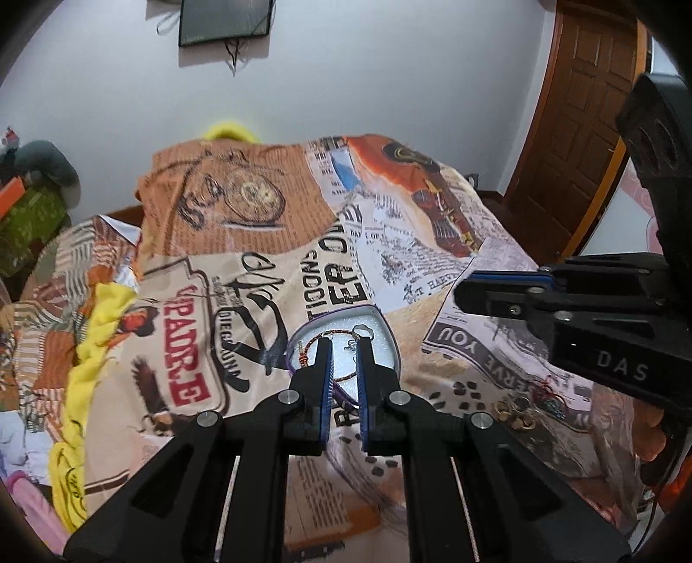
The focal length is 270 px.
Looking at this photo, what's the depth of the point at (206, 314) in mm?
251 millimetres
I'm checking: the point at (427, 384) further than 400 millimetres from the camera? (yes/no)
no
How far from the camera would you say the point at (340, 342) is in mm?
239 millimetres
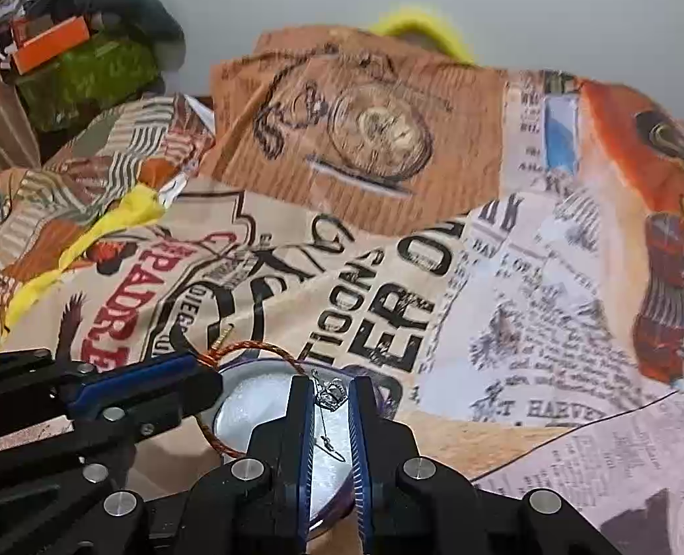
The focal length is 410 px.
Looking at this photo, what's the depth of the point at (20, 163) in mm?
1269 millimetres
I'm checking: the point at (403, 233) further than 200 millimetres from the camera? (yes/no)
yes
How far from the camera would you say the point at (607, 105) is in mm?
476 millimetres
